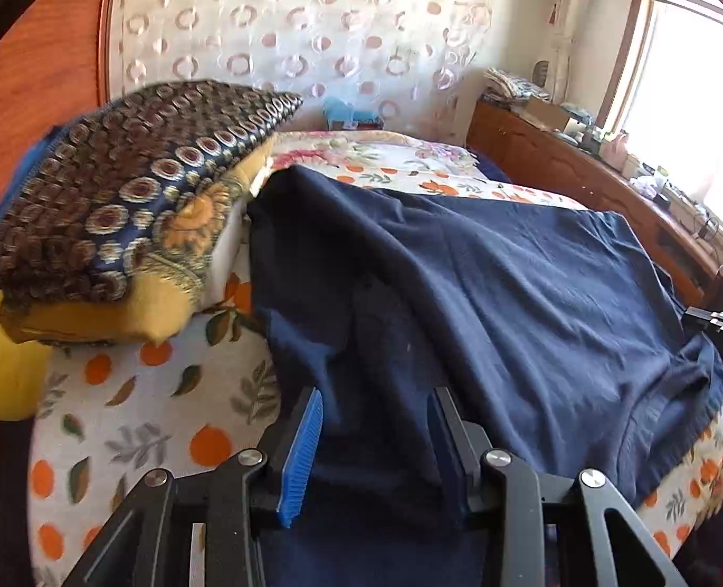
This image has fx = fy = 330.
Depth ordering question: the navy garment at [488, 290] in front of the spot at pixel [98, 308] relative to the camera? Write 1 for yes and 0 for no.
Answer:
0
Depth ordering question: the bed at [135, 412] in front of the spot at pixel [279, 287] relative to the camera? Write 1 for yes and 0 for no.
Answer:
1
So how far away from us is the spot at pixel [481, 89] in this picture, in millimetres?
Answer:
1861 millimetres
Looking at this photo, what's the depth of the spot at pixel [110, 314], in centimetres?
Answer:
10.9 centimetres
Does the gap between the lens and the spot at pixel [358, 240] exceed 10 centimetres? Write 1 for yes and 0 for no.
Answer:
1
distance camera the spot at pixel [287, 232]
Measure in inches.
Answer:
9.3 inches
